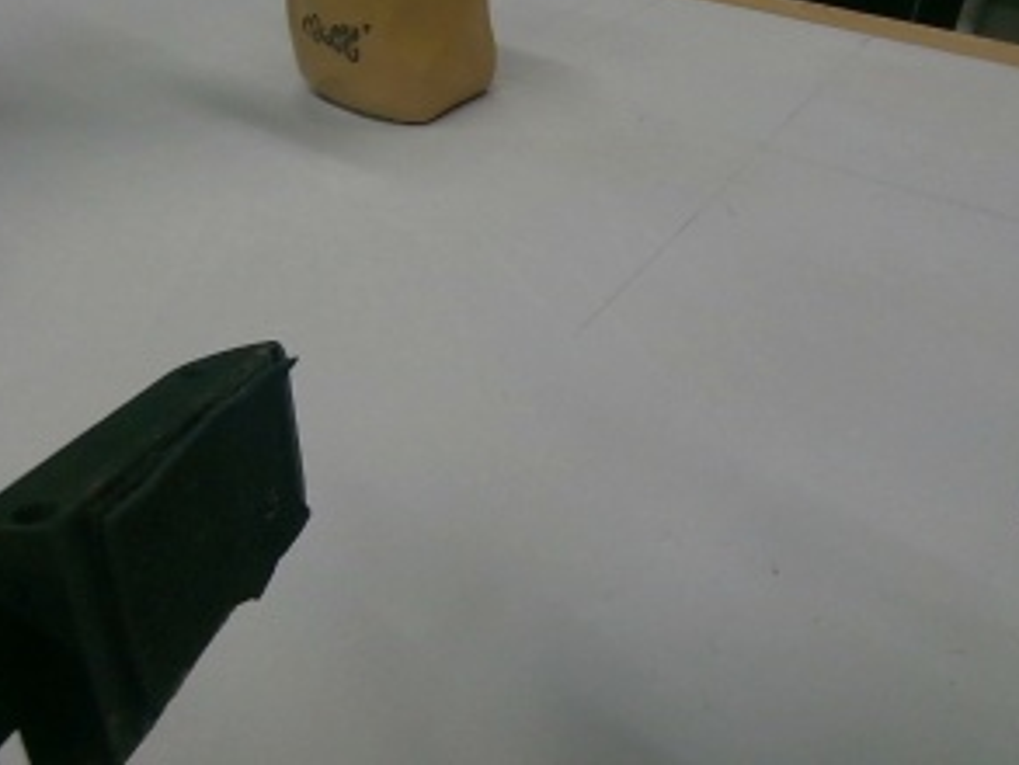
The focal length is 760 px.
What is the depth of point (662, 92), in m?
0.335
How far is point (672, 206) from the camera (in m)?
0.264
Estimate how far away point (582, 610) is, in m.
0.149
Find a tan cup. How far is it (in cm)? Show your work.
Pixel: (384, 26)
Edges: (290, 27), (492, 27)
Span in the image = 492 - 290 = 202 px
Physical span ≈ 8.0 cm
Distance = focal length × physical span / span in the image = 760 × 8.0 / 202 = 30.1 cm
